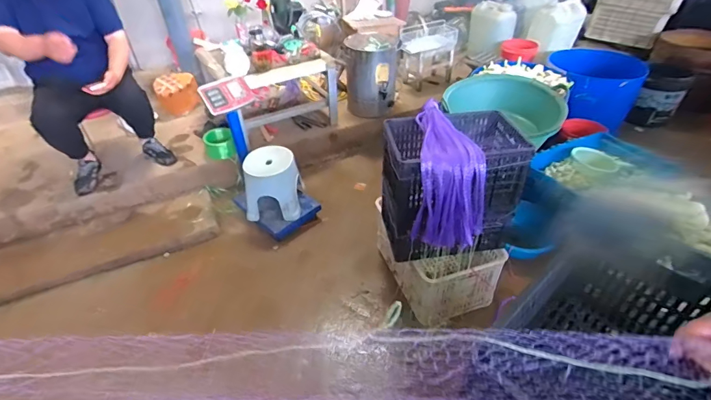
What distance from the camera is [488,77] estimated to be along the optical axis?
198.2 cm

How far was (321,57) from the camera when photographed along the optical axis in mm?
2200

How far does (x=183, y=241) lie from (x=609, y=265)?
5.932 ft

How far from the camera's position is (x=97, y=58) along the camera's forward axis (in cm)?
186.6

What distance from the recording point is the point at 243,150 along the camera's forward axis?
2109mm

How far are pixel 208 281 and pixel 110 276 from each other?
435 mm

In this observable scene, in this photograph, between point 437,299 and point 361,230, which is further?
point 361,230

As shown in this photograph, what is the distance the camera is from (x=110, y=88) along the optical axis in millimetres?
1765

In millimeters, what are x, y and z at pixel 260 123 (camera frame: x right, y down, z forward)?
(-587, -471, 2349)

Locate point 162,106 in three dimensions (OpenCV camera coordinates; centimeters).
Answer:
(-129.2, -63.0, 255.3)

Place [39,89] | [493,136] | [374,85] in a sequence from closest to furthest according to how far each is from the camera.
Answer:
[493,136], [39,89], [374,85]

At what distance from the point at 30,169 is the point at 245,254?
1.36 meters

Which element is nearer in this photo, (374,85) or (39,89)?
(39,89)

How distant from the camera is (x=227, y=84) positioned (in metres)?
1.87

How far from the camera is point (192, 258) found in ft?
6.31

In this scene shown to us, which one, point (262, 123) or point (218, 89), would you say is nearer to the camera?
point (218, 89)

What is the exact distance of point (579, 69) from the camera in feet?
8.11

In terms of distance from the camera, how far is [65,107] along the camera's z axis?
184.5 cm

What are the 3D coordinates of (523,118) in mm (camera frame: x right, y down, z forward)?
(790, -384, 1791)

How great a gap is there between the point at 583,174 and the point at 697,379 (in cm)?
211.1

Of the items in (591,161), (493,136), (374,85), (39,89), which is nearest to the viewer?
(493,136)

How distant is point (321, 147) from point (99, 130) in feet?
4.41

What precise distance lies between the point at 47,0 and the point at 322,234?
5.485 ft
